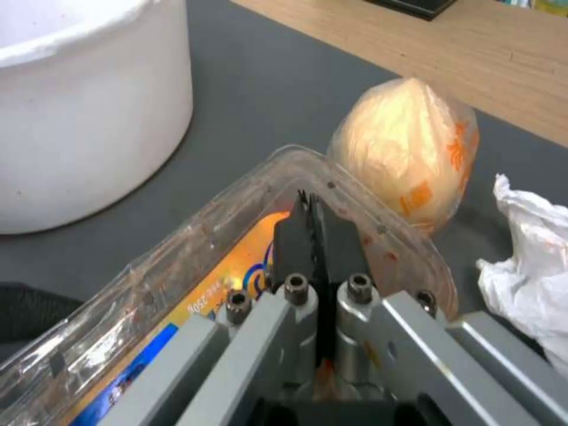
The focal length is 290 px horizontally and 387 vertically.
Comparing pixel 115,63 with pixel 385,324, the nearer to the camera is pixel 385,324.
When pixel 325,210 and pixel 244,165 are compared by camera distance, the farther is pixel 244,165.
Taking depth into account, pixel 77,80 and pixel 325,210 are 14 centimeters apart.
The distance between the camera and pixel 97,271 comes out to 17 centimeters.
